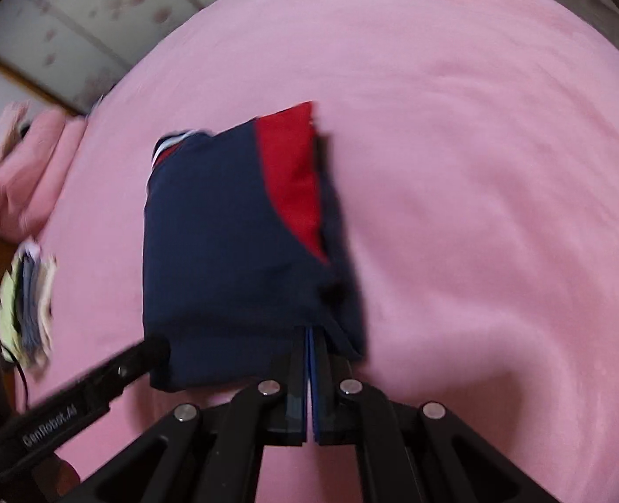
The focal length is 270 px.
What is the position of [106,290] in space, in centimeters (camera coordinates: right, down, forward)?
(-26.1, 4.7, 27.1)

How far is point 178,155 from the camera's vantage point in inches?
7.59

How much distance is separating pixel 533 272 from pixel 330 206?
0.118 meters

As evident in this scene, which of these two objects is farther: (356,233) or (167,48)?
(167,48)

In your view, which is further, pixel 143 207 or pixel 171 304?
pixel 143 207

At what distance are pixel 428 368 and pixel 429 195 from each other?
8.8 cm

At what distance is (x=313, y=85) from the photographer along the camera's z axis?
0.220m

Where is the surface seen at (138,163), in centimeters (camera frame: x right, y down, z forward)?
(-27.0, -14.1, 34.7)

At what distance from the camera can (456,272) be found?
116mm

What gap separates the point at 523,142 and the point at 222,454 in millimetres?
193

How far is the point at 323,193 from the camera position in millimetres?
162

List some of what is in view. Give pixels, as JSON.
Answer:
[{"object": "pink pillow", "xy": [19, 171]}]

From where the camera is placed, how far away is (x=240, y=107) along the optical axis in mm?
263

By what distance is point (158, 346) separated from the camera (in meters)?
0.131

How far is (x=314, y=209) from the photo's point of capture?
0.150m

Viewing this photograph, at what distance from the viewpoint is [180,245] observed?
0.502 ft

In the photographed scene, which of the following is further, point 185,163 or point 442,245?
point 185,163

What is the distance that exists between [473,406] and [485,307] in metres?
0.047
